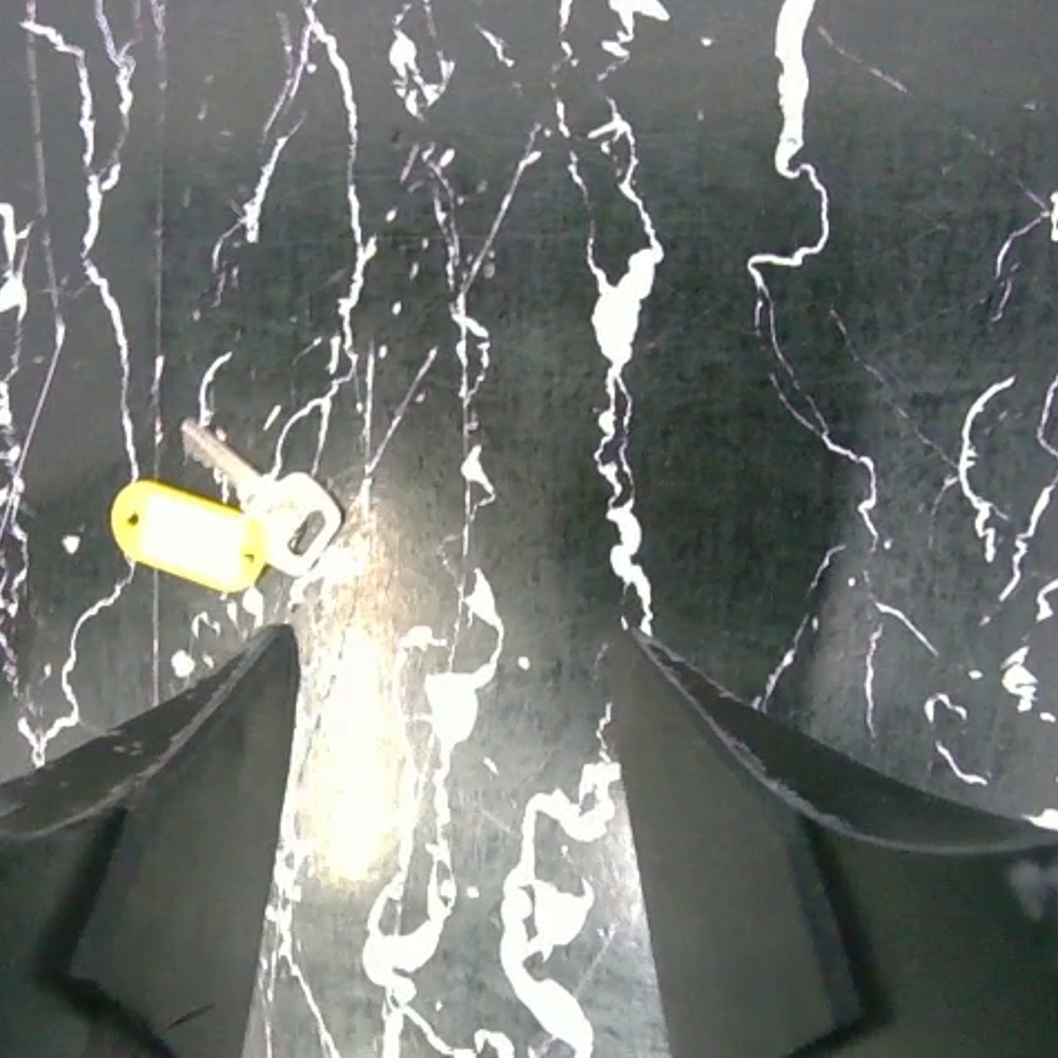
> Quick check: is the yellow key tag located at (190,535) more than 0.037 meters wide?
no
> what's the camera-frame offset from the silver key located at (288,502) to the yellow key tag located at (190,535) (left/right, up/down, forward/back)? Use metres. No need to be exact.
0.03 left; 0.01 down; 0.00 forward
